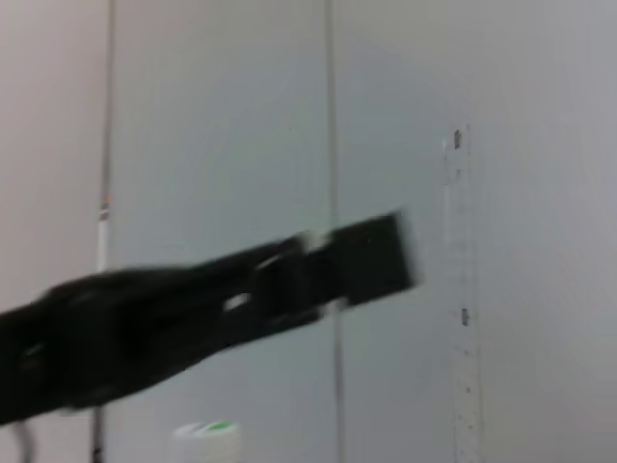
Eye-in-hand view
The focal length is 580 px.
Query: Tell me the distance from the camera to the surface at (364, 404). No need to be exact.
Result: Approx. 53 centimeters
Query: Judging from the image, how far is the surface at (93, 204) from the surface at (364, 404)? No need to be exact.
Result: Approx. 50 centimeters
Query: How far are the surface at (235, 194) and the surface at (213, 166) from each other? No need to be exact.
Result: Approx. 6 centimeters
